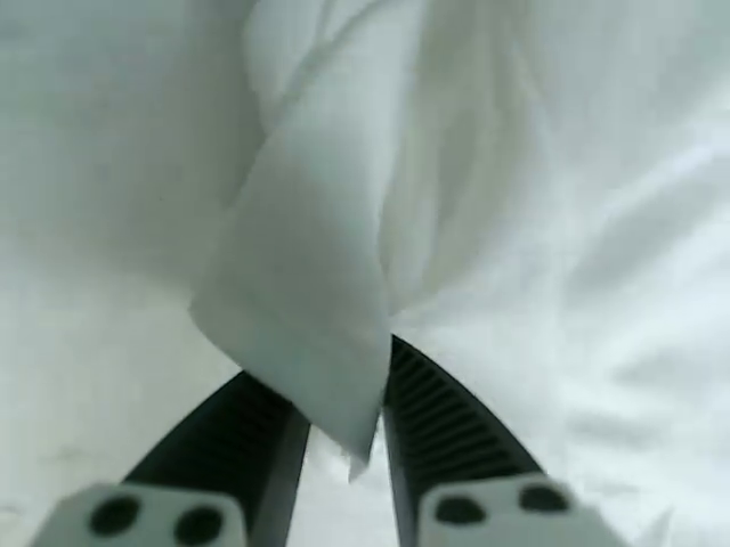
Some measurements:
From the lens, the point at (463, 516) is about 8 cm away.
Relative to the camera, the point at (49, 361) sits at a depth of 14 cm.
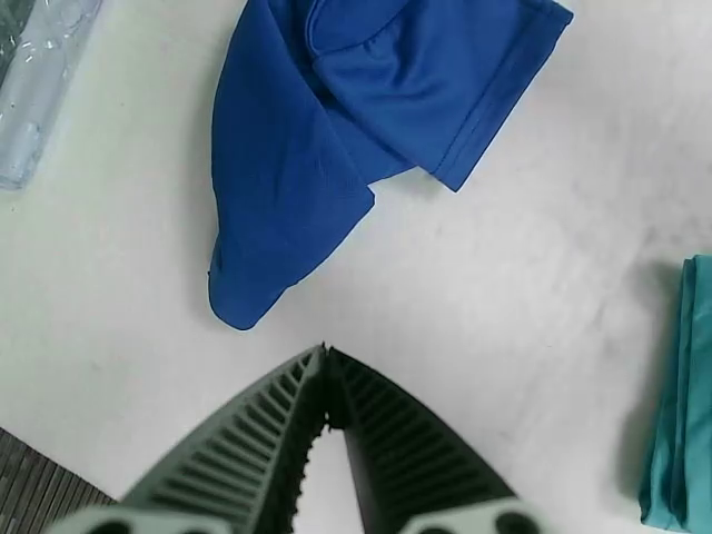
From the lens, the blue shirt at (345, 122) is about 25 cm away.
Relative to the camera, the point at (646, 108) sits at a depth of 26 cm.
